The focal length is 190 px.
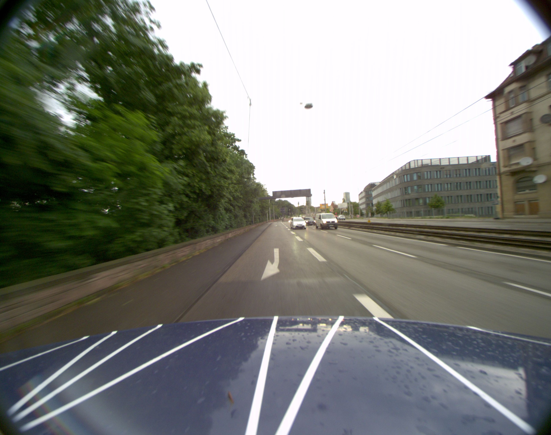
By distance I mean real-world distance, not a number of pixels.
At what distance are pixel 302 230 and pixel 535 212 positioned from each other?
84.3 ft

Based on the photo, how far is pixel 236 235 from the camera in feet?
55.9

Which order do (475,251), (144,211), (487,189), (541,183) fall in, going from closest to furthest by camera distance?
(144,211) → (475,251) → (541,183) → (487,189)

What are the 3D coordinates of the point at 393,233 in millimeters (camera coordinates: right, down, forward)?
(9271, 1094, 15342)

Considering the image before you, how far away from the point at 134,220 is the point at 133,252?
4.44 ft

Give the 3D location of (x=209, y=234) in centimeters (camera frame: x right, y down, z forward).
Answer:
(-480, 109, 1394)

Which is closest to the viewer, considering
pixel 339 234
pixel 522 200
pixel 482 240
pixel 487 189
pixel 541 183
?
pixel 482 240

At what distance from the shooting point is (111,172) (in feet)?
16.1

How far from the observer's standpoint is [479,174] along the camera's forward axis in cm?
5438

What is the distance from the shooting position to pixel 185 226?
1097 cm

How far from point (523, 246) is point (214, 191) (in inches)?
567

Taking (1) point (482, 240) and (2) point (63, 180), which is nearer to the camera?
(2) point (63, 180)

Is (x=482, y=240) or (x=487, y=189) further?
(x=487, y=189)

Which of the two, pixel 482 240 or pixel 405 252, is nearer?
pixel 405 252

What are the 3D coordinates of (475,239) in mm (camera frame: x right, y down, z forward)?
(10369, 1057, 10112)

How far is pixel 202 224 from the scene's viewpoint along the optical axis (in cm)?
1143

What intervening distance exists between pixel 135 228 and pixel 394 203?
240 ft

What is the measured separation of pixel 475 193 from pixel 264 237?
6815 cm

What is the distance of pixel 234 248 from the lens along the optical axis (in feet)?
35.1

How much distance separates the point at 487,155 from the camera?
189 feet

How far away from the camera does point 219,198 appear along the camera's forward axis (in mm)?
11511

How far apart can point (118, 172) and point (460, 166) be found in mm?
75311

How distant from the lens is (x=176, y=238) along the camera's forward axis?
390 inches
